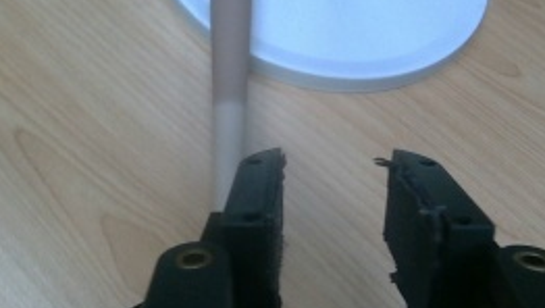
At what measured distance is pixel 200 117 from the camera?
0.742 feet

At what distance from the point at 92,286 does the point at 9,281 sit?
0.032m

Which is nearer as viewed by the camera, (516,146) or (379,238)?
(379,238)

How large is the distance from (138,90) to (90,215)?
0.067 metres

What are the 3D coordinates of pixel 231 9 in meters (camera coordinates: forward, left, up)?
(0.230, 0.020, 0.072)

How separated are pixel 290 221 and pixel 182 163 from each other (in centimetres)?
5.7

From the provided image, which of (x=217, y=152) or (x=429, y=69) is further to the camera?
(x=429, y=69)

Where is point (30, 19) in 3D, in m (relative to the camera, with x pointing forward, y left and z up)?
(0.240, 0.125, 0.069)

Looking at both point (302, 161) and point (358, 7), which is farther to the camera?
point (358, 7)

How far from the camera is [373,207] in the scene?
21.6 cm

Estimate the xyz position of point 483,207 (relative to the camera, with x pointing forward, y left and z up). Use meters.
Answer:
(0.223, -0.107, -0.027)

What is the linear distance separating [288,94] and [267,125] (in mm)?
23

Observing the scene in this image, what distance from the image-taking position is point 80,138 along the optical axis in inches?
8.40

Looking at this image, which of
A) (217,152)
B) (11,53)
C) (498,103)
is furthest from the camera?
(498,103)

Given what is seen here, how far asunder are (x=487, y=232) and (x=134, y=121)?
181mm

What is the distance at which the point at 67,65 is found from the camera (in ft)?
0.756

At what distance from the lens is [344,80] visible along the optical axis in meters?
0.235

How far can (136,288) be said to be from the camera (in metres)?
0.187

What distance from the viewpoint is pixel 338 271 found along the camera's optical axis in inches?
7.87

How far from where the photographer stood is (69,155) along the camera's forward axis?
0.687 ft

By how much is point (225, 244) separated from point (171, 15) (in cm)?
20.2

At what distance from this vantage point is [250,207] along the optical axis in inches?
3.29

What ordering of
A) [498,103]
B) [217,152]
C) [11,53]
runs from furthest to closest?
[498,103] → [11,53] → [217,152]
